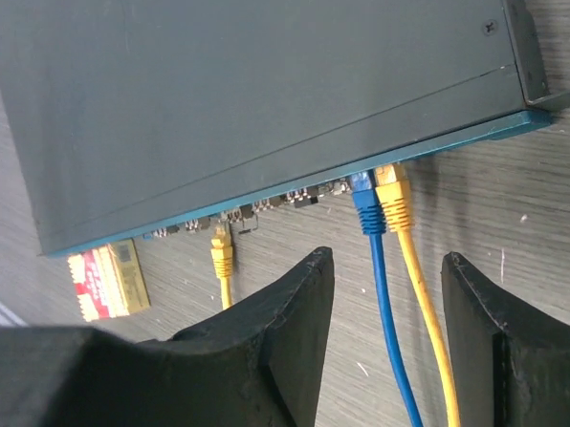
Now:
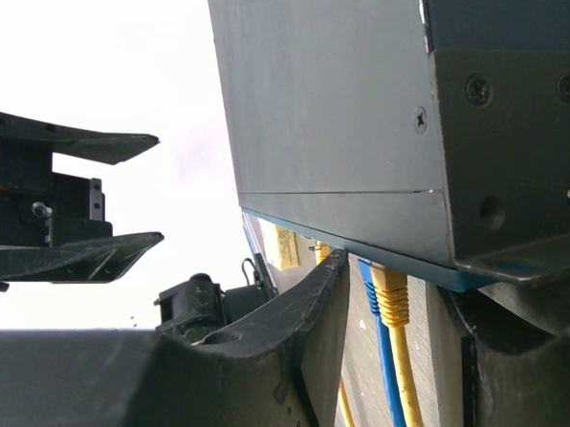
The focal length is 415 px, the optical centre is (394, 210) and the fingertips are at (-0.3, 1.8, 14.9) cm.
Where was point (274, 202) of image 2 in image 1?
[194, 192]
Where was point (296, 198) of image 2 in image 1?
[261, 161]
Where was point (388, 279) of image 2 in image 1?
[402, 186]
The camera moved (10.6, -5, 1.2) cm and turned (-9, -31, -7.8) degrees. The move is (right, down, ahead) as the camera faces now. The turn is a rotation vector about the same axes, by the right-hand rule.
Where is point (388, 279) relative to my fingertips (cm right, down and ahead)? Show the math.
Same point in image 1: (402, 186)
Lens distortion: small
Without the rotation = (402, 186) rotated by (9, 31, 7.8) degrees = (667, 127)
Shift in x = 667 - 388 = 279 px
Pixels from centre = 667 - 394 = 273 px
Depth = (focal length × move right - pixels from centre × move ahead) / shift = (415 × 10.6 - 273 × 1.2) / 279 = (4399 - 327.6) / 279 = 4071.4 / 279 = 14.6 cm
Right of the camera = (x - centre x) × depth / focal length = (388 - 394) × 14.6 / 415 = -0.2 cm
Down from the camera = (y - centre y) × depth / focal length = (279 - 210) × 14.6 / 415 = 2.4 cm
From the fingertips = (right, down, depth) - fingertips = (-0.2, 2.4, 14.6) - (-0.3, 1.8, 14.9) = (0.1, 0.6, -0.3) cm
Between the fingers? yes
